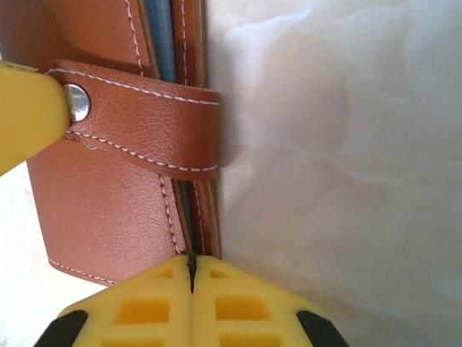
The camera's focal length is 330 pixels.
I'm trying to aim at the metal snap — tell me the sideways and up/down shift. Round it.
Left 3 cm, then up 5 cm.

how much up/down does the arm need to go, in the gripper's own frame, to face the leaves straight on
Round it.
Up 7 cm.

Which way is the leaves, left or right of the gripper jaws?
Left.

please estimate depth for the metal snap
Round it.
About 8 cm.

